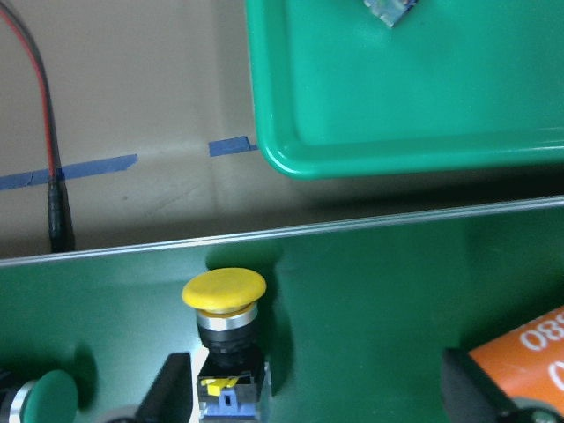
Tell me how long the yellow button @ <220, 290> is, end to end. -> 0.039 m
